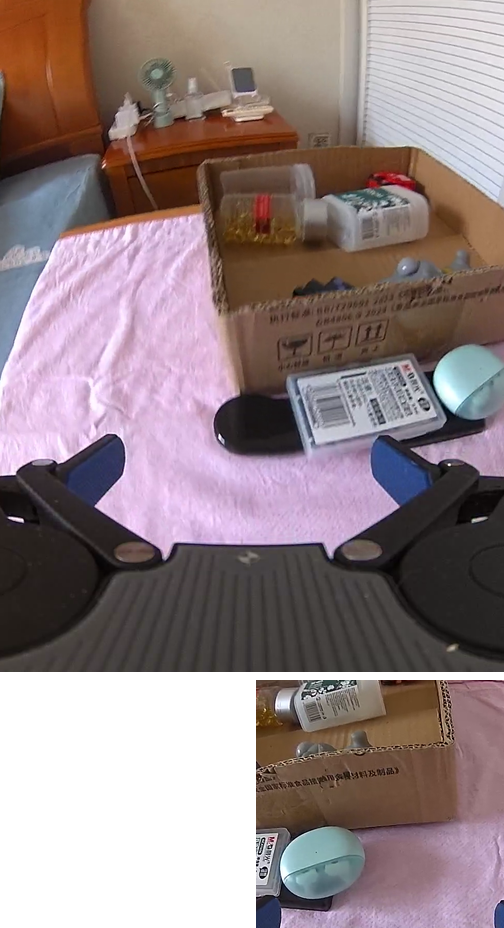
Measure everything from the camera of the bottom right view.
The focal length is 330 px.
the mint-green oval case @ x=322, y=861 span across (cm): 6.0
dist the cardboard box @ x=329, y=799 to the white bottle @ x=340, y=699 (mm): 117
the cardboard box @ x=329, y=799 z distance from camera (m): 0.230
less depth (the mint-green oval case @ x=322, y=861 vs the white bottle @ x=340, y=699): mint-green oval case
